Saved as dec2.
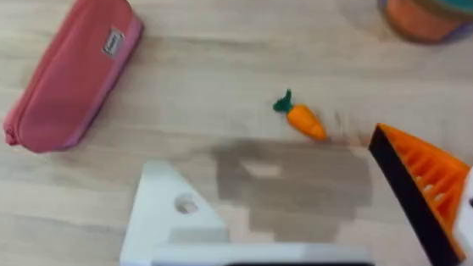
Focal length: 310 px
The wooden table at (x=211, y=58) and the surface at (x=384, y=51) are 24 centimeters apart.
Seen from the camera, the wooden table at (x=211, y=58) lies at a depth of 46 centimeters.
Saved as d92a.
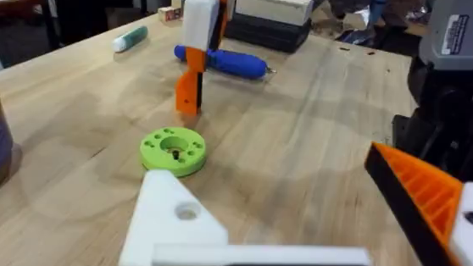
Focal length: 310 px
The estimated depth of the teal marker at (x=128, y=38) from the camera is 71 centimeters.
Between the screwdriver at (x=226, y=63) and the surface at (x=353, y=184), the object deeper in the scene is the screwdriver at (x=226, y=63).
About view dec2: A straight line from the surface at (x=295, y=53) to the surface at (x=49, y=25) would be 41 centimeters long.
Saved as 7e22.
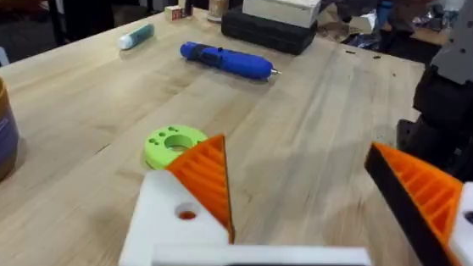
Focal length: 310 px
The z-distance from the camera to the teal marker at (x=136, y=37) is 72 centimeters.
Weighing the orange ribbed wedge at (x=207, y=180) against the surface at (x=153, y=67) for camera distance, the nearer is the orange ribbed wedge at (x=207, y=180).
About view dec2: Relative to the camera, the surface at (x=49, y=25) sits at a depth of 51 centimeters.
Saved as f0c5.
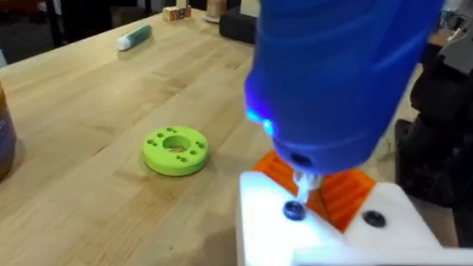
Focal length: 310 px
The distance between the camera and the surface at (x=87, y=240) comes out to 30 centimeters.
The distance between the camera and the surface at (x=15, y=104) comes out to 47 centimeters.
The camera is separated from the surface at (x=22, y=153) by 39 centimeters.
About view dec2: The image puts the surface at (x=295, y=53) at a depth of 45 centimeters.
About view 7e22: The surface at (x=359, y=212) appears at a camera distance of 38 centimeters.
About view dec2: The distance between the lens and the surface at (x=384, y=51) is 44 centimeters.
